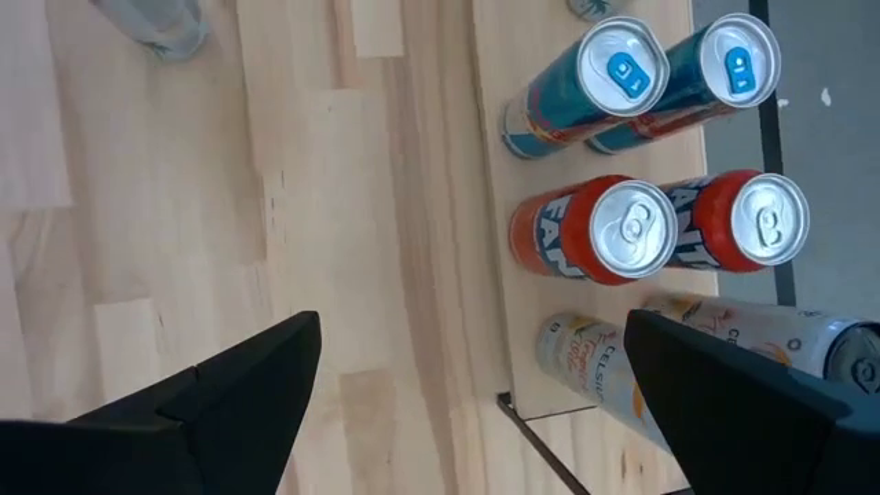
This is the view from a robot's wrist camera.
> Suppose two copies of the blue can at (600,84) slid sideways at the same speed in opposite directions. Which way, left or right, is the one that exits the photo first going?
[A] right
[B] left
[A] right
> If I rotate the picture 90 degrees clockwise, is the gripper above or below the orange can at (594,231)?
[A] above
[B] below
[A] above
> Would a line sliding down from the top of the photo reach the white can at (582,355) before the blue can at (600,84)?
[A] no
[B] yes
[A] no
